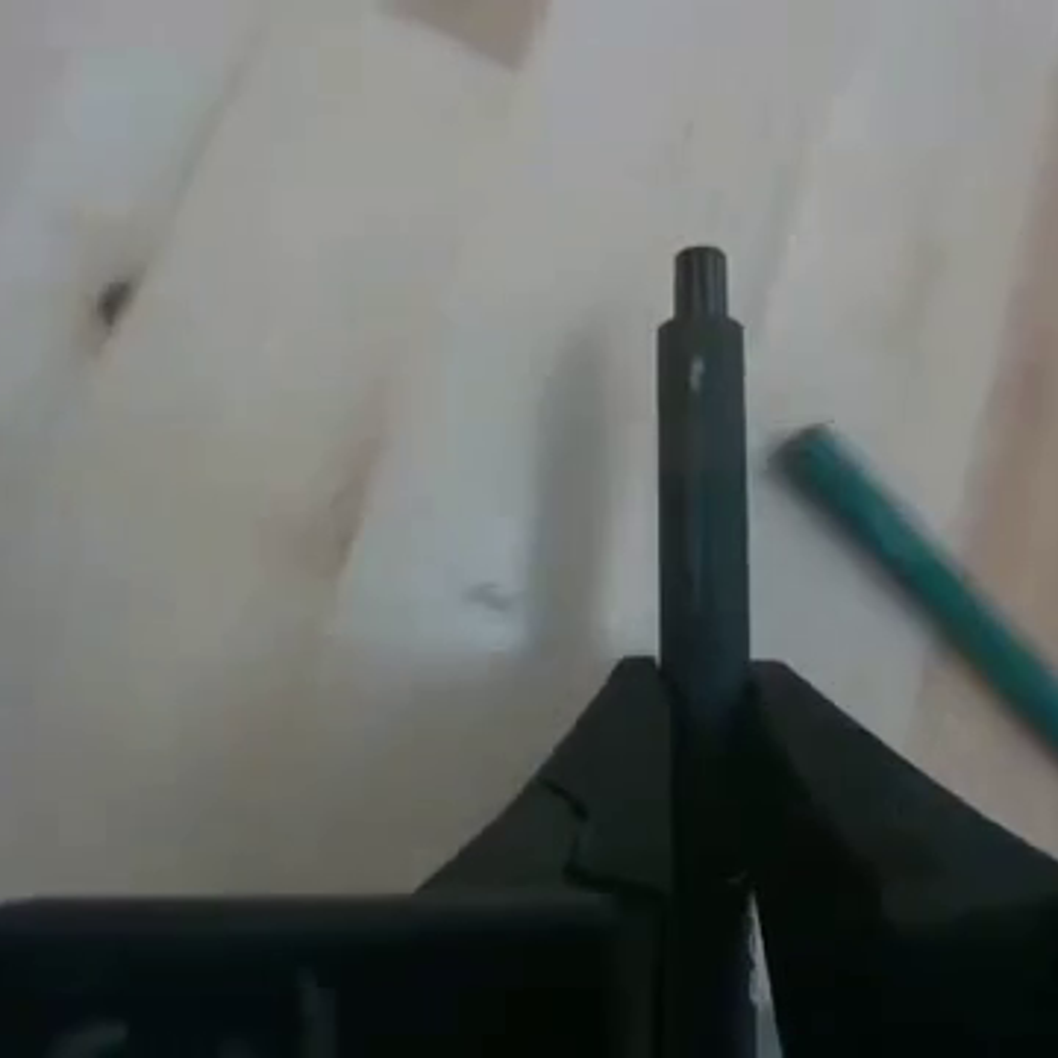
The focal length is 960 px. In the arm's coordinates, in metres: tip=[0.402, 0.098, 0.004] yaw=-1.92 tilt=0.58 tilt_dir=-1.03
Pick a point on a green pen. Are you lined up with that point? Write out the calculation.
Green pen: at (953, 612)
Going straight down, the gripper lands at: (633, 686)
Offset right in the picture: about 0.049 m
Offset up in the picture: about 0.009 m
Picture right, in the arm's axes = (cos(yaw), sin(yaw)) = (cos(-1.92), sin(-1.92)) = (-0.342, -0.940)
Picture up, in the arm's axes = (-sin(yaw), cos(yaw)) = (0.940, -0.342)
Move = offset right * picture right + offset up * picture up = 0.049 * (-0.342, -0.940) + 0.009 * (0.940, -0.342) = (-0.008, -0.049) m
Goal = tip + move = (0.402, 0.098) + (-0.008, -0.049) = (0.394, 0.049) m
Length of the move = sqrt((-0.008)^2 + (-0.049)^2) = 0.050 m
Lined up (within 0.02 m)? 0.050 >= 0.02, so no
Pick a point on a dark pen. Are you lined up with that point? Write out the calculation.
Dark pen: at (695, 442)
Going straight down, the gripper lands at: (633, 686)
Offset right in the picture: about -0.005 m, ignoring height (the point only appears right of the landing spot because of the viewpoint)
Offset up in the picture: about 0.028 m
Picture right, in the arm's axes = (cos(yaw), sin(yaw)) = (cos(-1.92), sin(-1.92)) = (-0.342, -0.940)
Picture up, in the arm's axes = (-sin(yaw), cos(yaw)) = (0.940, -0.342)
Move = offset right * picture right + offset up * picture up = -0.005 * (-0.342, -0.940) + 0.028 * (0.940, -0.342) = (0.028, -0.005) m
Goal = tip + move = (0.402, 0.098) + (0.028, -0.005) = (0.430, 0.093) m
Length of the move = sqrt(0.028^2 + (-0.005)^2) = 0.028 m
Lined up (within 0.02 m)? 0.028 >= 0.02, so no
